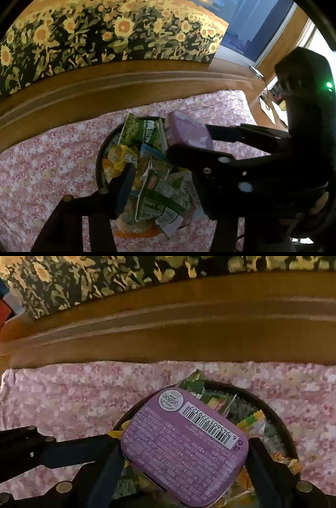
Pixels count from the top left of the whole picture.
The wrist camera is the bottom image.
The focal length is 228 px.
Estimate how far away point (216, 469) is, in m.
0.098
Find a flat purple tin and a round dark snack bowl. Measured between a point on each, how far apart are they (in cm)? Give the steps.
Flat purple tin: at (184, 446), depth ≈ 10.3 cm
Round dark snack bowl: at (288, 441), depth ≈ 15.4 cm
Offset across the image ≈ 7.8 cm
Depth offset = 15.4 - 10.3 = 5.1 cm
Straight-line distance = sqrt(offset across the image^2 + depth offset^2) = sqrt(7.8^2 + 5.1^2) = 9.3 cm
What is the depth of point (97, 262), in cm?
19.3
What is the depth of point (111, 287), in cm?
21.8
